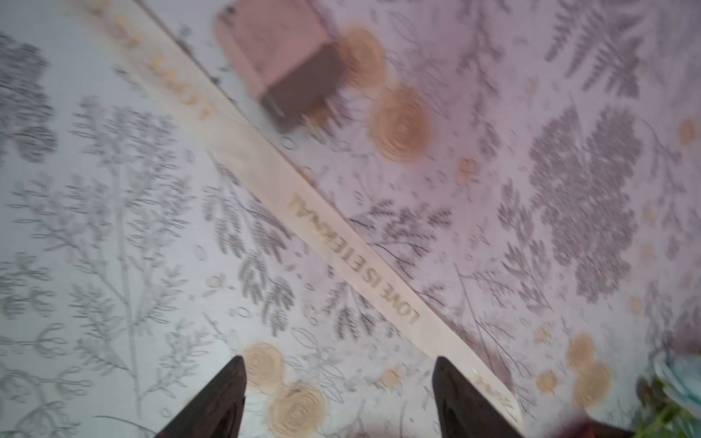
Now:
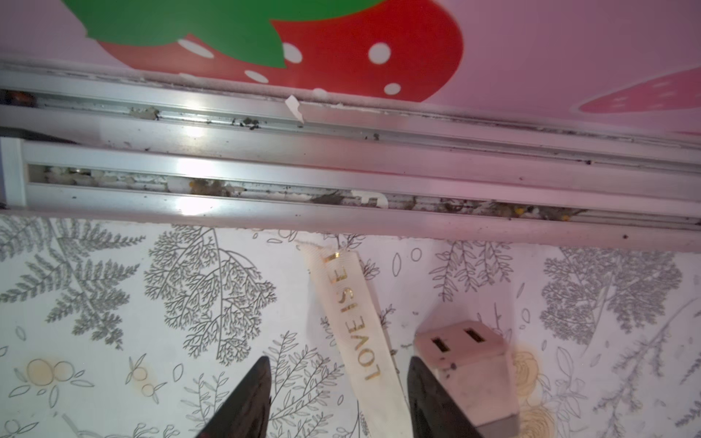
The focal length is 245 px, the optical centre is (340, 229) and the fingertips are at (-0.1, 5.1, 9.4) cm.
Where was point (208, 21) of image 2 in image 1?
out of view
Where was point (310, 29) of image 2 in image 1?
out of view
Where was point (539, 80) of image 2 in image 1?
out of view
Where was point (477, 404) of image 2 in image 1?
[276, 48]
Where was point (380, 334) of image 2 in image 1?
[188, 61]
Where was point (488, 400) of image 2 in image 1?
[288, 38]
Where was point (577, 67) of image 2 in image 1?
out of view
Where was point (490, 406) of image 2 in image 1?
[293, 46]
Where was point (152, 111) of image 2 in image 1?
out of view
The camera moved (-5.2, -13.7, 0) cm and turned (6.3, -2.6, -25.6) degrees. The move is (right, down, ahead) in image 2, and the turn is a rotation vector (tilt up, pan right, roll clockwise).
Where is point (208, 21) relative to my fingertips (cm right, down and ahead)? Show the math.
Match in image 1: out of view, so can't triangulate
Estimated depth ≈ 9.1 cm
Right of the camera ≈ -4.9 cm
Down from the camera ≈ -7.3 cm
Offset = (right, down, depth) - fingertips = (-4.9, -7.3, 9.1) - (-0.1, 5.1, 9.4) = (-4.8, -12.4, -0.3) cm
Between the fingers? no
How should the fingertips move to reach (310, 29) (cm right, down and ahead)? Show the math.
Match in image 1: out of view, so can't triangulate
Estimated depth ≈ 9.1 cm
Right of the camera ≈ -1.1 cm
Down from the camera ≈ -7.0 cm
Offset = (right, down, depth) - fingertips = (-1.1, -7.0, 9.1) - (-0.1, 5.1, 9.4) = (-1.0, -12.1, -0.3) cm
Between the fingers? no
